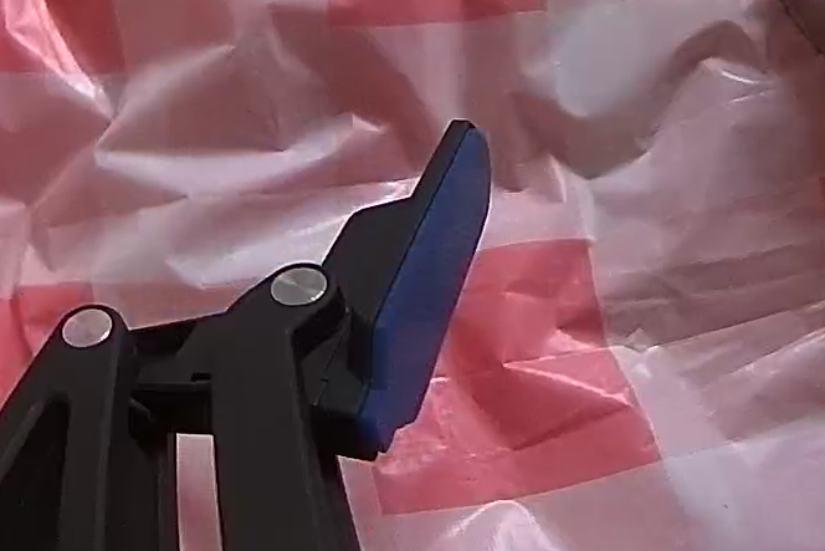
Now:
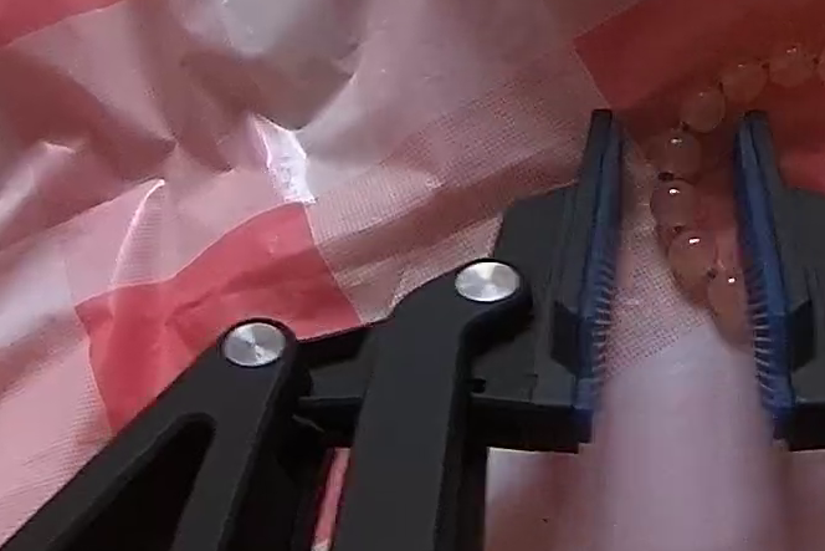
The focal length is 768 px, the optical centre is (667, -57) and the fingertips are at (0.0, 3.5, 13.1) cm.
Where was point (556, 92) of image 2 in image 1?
[800, 213]
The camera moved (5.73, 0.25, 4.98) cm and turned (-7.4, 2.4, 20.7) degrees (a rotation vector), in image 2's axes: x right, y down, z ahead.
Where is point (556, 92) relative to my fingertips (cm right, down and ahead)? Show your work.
In image 1: (800, 213)
Lens distortion: small
Corrected for the turn = (800, 213) rotated by (7.4, -2.4, -20.7) degrees = (830, 51)
Disparity in x = 830 - 556 = 274 px
Pixels from centre = 830 - 667 = 163 px
Depth = (focal length × move right - pixels from centre × move ahead) / disparity = (768 × 5.73 - 163 × 4.98) / 274 = (4400.64 - 811.74) / 274 = 3588.9 / 274 = 13.1 cm
Right of the camera = (x - centre x) × depth / focal length = (556 - 667) × 13.1 / 768 = -1.9 cm
Down from the camera = (y - centre y) × depth / focal length = (92 - (-57)) × 13.1 / 768 = 2.5 cm
From the fingertips = (right, down, depth) - fingertips = (-1.9, 2.5, 13.1) - (0.0, 3.5, 13.1) = (-1.9, -1.0, 0.0) cm
Would closing now pinch that exact spot? yes
